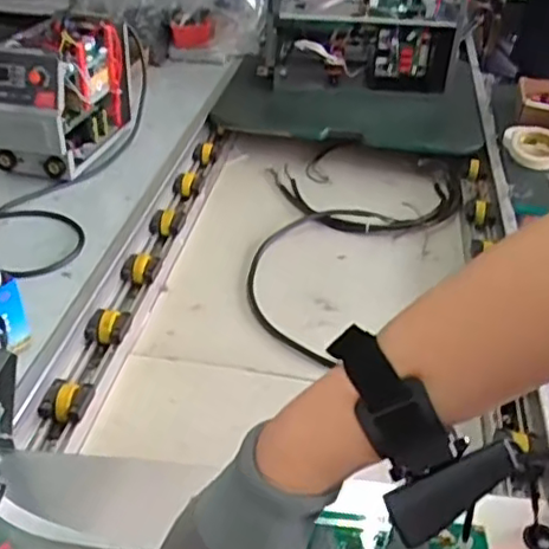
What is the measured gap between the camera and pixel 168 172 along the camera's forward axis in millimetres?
1408

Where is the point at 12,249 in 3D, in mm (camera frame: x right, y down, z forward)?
(-424, -41, 1152)

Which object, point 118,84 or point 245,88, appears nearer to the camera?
point 118,84

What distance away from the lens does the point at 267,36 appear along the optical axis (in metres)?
1.843

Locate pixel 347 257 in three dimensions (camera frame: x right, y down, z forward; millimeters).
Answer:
(137, -32, 1333)

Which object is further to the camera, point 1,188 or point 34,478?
point 1,188

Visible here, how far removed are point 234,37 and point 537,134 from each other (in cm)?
82.3

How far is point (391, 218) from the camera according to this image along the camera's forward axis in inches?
56.16

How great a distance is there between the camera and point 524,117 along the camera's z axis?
1684mm

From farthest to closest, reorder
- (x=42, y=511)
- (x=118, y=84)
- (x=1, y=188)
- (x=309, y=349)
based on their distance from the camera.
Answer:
(x=118, y=84), (x=1, y=188), (x=309, y=349), (x=42, y=511)

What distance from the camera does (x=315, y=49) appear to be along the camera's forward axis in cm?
181.9

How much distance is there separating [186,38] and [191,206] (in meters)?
0.749

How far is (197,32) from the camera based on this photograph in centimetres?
191.6

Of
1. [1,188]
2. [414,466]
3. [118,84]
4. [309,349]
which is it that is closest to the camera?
[414,466]

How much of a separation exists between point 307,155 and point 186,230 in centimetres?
45.3

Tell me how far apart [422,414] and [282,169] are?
1.308 metres

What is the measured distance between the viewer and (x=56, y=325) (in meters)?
0.979

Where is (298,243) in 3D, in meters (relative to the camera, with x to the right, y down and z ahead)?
(0.046, -0.060, 1.351)

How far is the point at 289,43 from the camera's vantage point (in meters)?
1.827

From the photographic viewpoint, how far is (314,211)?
1.473m

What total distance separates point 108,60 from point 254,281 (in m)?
0.545

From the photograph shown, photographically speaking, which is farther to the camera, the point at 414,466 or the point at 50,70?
the point at 50,70

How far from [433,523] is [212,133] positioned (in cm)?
136.4
